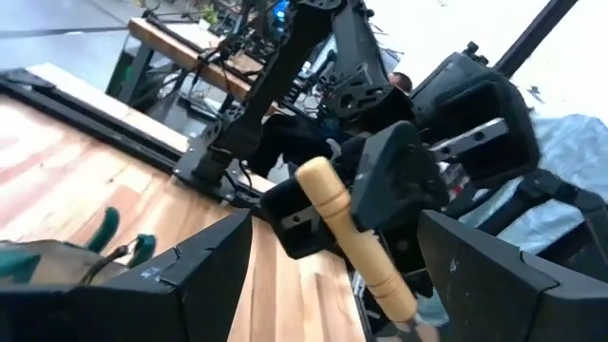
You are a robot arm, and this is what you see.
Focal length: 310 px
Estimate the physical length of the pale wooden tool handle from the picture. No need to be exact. 93 millimetres
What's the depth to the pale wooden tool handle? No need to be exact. 152 millimetres
